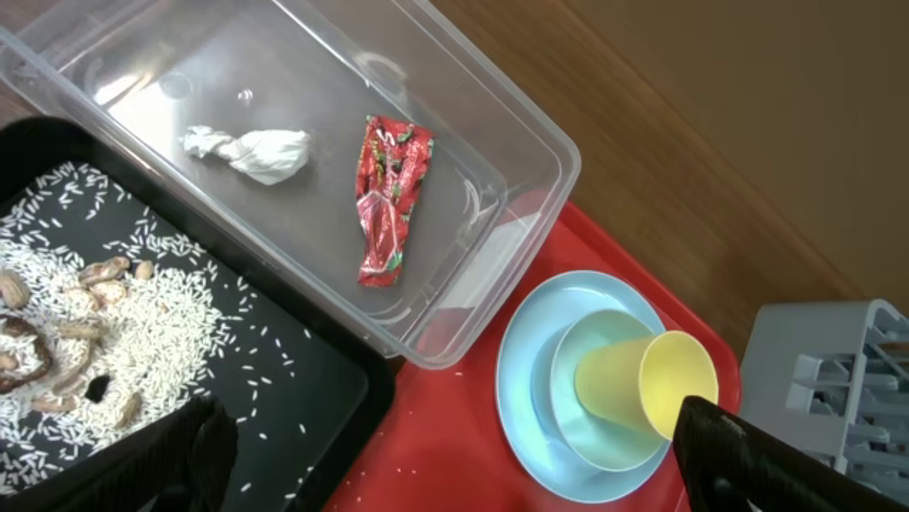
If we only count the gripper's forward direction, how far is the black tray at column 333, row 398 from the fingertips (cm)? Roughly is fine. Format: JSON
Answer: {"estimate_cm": 17}
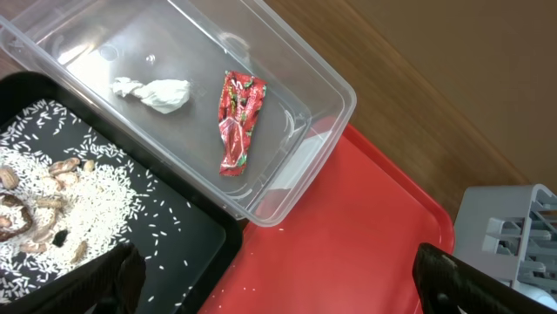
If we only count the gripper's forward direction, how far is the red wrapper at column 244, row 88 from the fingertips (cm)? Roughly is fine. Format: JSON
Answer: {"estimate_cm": 29}
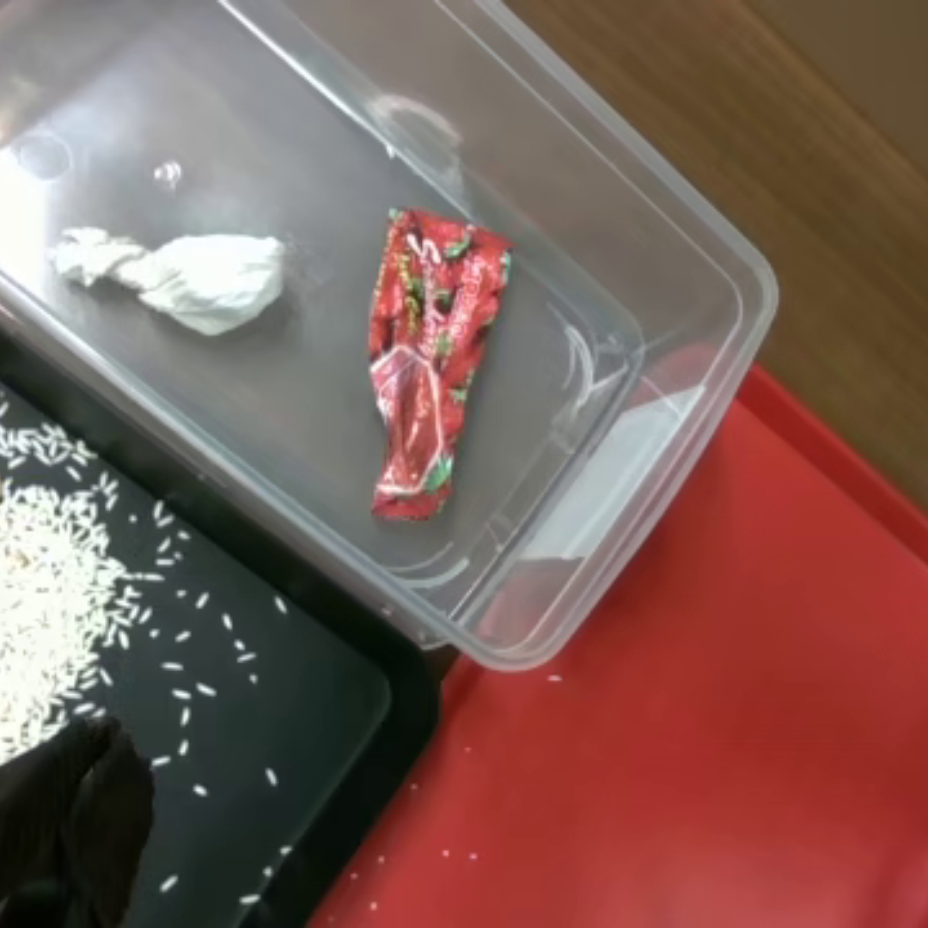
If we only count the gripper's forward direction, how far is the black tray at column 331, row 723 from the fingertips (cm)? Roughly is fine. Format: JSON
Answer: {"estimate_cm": 17}
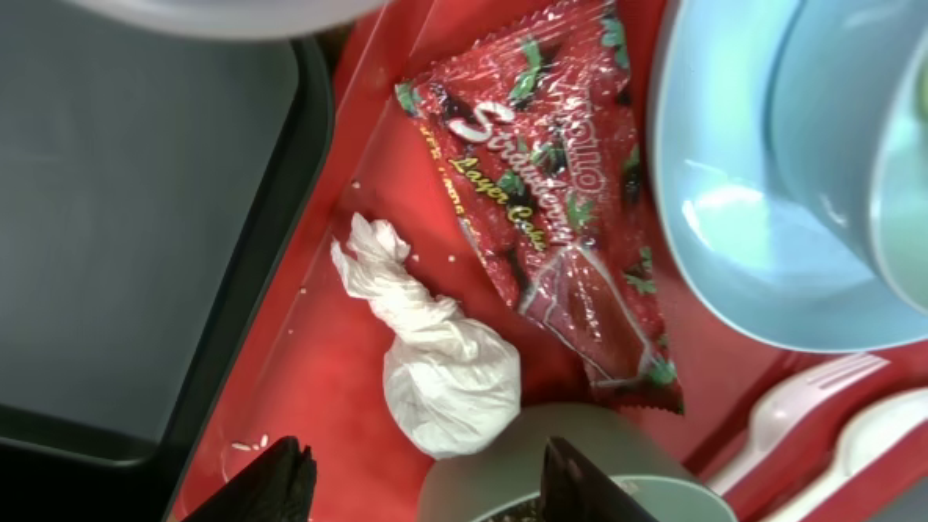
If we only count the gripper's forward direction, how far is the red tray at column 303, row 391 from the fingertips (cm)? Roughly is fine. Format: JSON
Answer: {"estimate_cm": 7}
